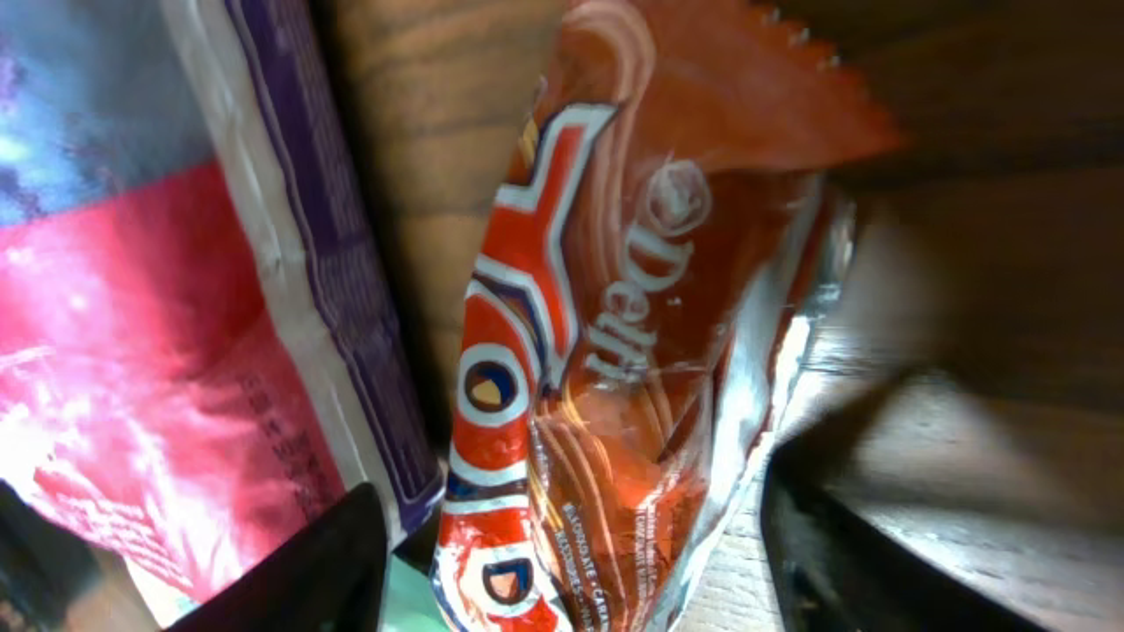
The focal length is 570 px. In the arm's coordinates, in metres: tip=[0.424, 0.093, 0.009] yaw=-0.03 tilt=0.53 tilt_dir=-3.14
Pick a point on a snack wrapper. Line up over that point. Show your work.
Snack wrapper: at (670, 218)
Spot straight below the gripper: (555, 522)
Error right in the image ≈ 0.015 m
Error up in the image ≈ 0.054 m
Image right, in the arm's axes = (cos(yaw), sin(yaw)) = (cos(-0.03), sin(-0.03)) = (1.000, -0.030)
Image up, in the arm's axes = (-sin(yaw), cos(yaw)) = (0.030, 1.000)
Move = error right × image right + error up × image up = 0.015 × (1.000, -0.030) + 0.054 × (0.030, 1.000) = (0.017, 0.054) m
New position = tip + move = (0.424, 0.093) + (0.017, 0.054) = (0.441, 0.147) m
Length of the move = √(0.017² + 0.054²) = 0.057 m
Lined up to begin with (within 0.02 m)? 0.057 ≥ 0.02, so no
